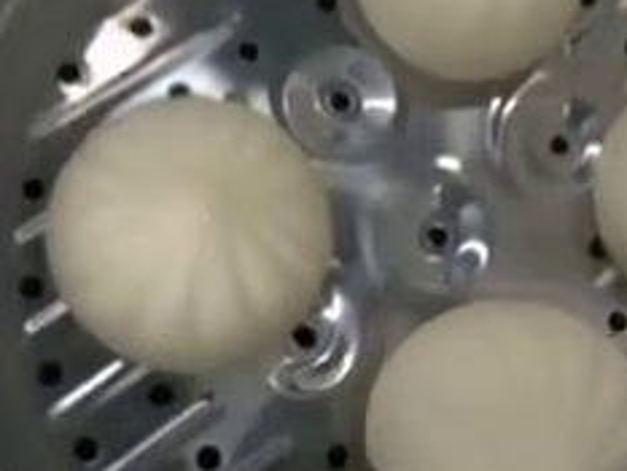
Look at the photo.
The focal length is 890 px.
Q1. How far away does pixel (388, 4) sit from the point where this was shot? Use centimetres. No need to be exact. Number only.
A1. 27

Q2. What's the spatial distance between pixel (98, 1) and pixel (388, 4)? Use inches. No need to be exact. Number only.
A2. 3

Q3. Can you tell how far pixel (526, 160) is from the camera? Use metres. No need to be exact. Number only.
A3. 0.28

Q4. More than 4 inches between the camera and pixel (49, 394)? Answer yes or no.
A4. yes

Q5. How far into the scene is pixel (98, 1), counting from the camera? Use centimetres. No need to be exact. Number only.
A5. 28

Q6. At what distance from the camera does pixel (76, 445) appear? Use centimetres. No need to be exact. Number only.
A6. 26

